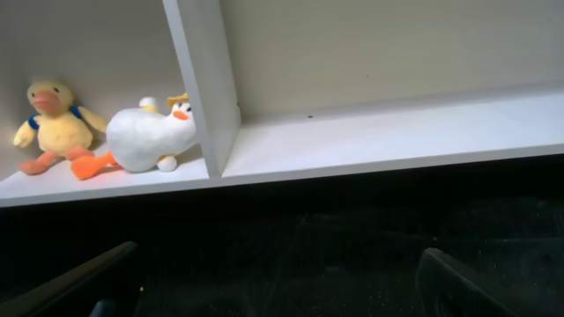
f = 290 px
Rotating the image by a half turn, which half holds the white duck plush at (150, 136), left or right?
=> right
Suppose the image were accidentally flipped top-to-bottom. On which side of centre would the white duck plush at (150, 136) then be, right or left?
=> left
